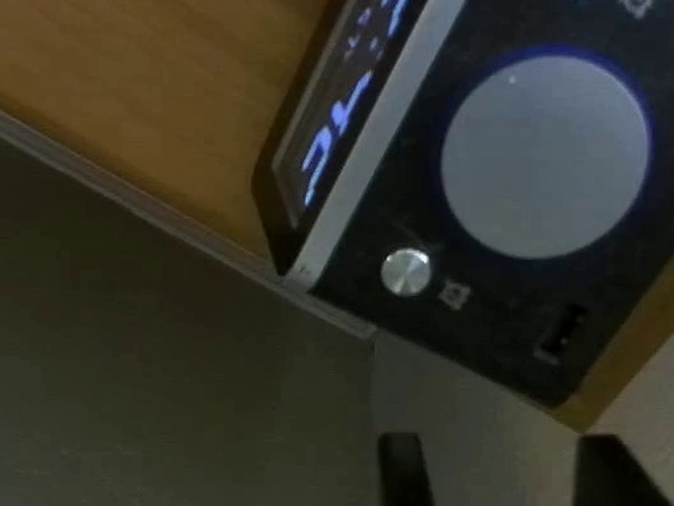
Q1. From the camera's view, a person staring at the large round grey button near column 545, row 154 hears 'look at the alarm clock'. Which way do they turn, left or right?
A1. right

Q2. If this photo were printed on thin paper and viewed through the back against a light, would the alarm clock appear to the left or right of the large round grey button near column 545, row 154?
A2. left

